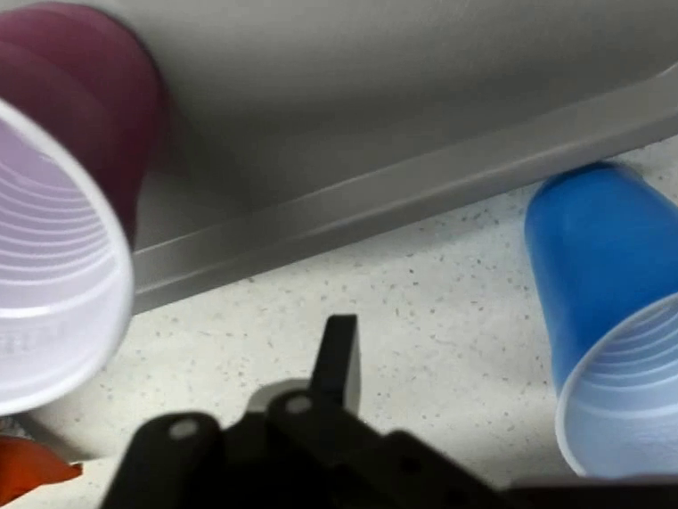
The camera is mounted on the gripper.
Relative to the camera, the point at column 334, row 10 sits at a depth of 24 cm.
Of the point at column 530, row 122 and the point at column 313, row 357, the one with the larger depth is the point at column 313, row 357.
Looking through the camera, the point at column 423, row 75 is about 25 cm away.
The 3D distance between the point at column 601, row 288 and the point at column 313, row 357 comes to 17 cm.
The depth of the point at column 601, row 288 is 19 cm.
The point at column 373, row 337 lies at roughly 32 cm from the camera.
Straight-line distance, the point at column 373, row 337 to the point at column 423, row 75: 13 cm.
